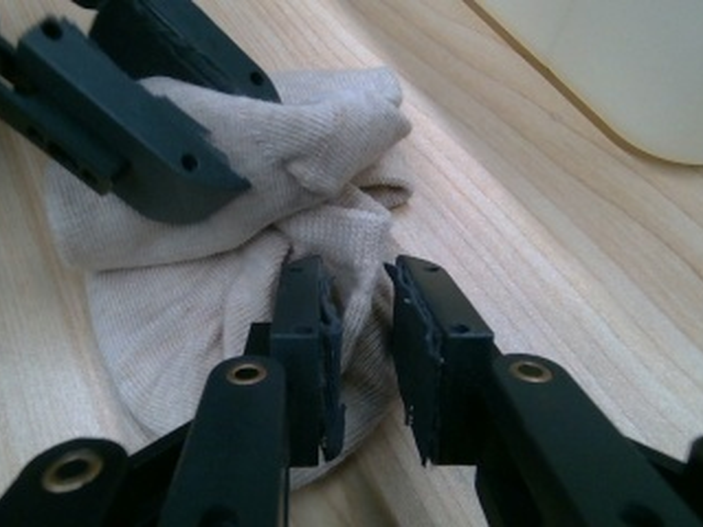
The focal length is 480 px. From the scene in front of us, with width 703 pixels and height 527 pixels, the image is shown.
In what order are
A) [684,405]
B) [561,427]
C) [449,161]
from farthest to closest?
[449,161]
[684,405]
[561,427]

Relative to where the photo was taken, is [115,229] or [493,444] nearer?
[493,444]

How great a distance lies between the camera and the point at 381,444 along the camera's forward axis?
101 millimetres

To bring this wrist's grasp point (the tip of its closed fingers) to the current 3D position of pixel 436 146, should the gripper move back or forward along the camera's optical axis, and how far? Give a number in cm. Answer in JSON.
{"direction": "forward", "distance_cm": 3.2}

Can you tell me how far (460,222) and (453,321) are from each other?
67 mm

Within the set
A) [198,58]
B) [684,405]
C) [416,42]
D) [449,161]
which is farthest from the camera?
[416,42]

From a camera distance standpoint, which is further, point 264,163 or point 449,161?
point 449,161

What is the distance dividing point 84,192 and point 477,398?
0.087 m

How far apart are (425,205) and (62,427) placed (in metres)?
0.104

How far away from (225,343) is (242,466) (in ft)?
0.162

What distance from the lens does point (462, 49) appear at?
0.165 meters

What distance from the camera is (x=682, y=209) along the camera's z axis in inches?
5.50

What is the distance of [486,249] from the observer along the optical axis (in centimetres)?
12.9

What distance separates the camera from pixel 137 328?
98 millimetres

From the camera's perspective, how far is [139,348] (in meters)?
0.096

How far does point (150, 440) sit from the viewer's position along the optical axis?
92 millimetres

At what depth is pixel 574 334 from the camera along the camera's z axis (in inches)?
4.71

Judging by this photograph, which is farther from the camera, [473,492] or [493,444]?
[473,492]

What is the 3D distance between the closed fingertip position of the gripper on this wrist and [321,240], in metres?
0.024

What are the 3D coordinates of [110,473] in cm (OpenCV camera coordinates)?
(-2.5, 2.2, 4.8)

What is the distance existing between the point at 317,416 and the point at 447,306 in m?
0.026

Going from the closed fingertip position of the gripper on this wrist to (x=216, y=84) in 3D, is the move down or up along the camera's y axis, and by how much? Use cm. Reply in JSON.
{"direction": "up", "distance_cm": 4.0}

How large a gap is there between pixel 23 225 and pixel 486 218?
126 mm

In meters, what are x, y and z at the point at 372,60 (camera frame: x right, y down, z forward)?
(0.007, -0.068, 0.160)

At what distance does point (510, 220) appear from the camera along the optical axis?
134mm

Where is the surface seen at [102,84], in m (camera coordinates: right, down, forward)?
(-0.039, -0.028, 0.072)

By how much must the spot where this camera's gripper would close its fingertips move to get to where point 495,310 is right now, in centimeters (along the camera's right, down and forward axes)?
(3.5, 0.5, 0.8)
